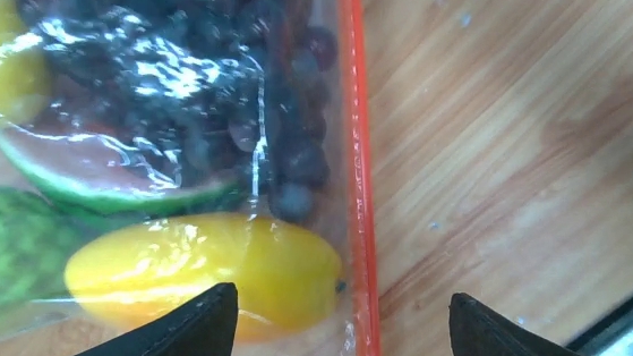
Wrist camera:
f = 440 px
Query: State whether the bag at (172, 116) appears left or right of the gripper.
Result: left
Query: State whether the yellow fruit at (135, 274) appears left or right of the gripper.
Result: left
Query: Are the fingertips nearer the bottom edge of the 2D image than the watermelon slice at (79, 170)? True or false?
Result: True
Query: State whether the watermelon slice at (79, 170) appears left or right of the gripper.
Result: left
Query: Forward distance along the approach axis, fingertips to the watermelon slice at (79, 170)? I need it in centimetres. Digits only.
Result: 6.1
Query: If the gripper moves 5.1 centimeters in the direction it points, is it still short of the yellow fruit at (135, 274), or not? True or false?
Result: False
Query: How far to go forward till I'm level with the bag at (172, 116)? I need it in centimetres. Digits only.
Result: 7.3
